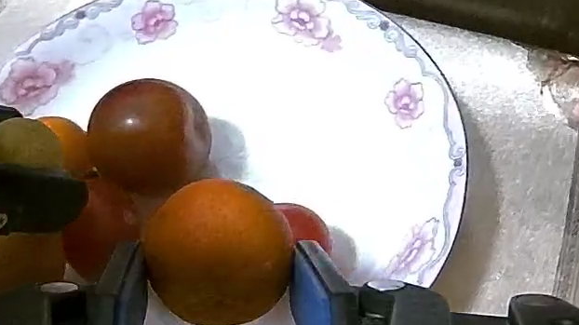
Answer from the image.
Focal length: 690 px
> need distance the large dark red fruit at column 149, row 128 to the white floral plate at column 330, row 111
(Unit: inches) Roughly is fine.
Around 3 in.
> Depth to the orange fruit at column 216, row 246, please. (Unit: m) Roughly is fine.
Estimated at 0.13 m.
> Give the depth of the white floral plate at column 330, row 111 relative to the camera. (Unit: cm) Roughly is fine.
It's 26 cm away.
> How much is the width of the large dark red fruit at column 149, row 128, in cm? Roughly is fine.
roughly 4 cm
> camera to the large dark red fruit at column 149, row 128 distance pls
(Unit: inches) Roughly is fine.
9 in, roughly.
